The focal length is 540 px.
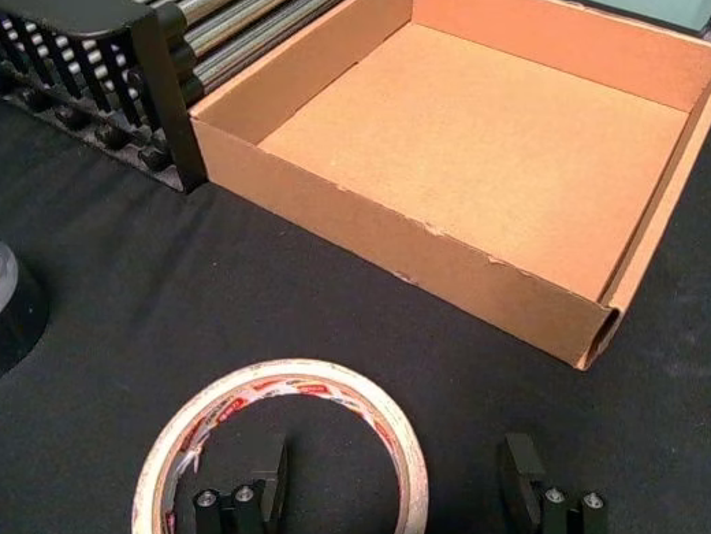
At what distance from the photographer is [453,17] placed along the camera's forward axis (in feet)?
1.157

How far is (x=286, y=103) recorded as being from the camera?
0.980 feet

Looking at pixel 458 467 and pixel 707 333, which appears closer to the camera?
pixel 458 467

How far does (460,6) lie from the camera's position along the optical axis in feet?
1.134

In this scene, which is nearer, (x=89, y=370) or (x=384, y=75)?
(x=89, y=370)

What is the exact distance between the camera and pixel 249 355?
0.689ft

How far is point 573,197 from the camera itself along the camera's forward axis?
260mm

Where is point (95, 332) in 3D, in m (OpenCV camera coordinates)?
(-0.105, 0.026, 0.219)

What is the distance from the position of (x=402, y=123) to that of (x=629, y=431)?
0.193 meters

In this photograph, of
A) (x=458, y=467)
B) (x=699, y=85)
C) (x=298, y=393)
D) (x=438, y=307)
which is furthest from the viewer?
(x=699, y=85)

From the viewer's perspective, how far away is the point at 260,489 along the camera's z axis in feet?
0.505

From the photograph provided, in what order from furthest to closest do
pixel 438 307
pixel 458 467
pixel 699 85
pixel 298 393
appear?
pixel 699 85, pixel 438 307, pixel 298 393, pixel 458 467

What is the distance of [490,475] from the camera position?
0.579ft

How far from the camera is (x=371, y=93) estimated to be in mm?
319

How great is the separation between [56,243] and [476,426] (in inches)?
7.97

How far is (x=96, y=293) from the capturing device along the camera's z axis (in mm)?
232

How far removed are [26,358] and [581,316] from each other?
209 mm

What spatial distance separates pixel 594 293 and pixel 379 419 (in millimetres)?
108

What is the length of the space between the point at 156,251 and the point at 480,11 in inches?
9.67

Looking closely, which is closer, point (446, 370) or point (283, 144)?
point (446, 370)

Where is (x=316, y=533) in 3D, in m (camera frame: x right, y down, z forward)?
(-0.012, 0.085, 0.168)

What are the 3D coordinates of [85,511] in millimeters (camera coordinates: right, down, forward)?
(-88, 80, 175)

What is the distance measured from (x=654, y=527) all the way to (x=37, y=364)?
0.748ft
